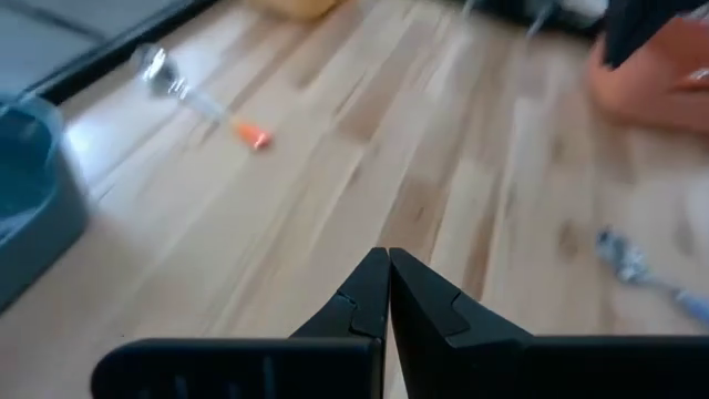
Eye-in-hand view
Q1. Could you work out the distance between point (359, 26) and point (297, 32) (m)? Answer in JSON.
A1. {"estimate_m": 0.088}

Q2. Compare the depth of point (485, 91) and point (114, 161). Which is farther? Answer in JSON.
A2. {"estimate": "point (485, 91)"}

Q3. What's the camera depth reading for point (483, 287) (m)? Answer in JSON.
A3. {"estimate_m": 0.272}

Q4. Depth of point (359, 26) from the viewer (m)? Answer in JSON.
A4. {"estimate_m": 0.488}

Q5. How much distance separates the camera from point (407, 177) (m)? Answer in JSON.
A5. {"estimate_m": 0.331}

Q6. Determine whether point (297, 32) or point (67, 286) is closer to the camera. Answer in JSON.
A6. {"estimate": "point (67, 286)"}

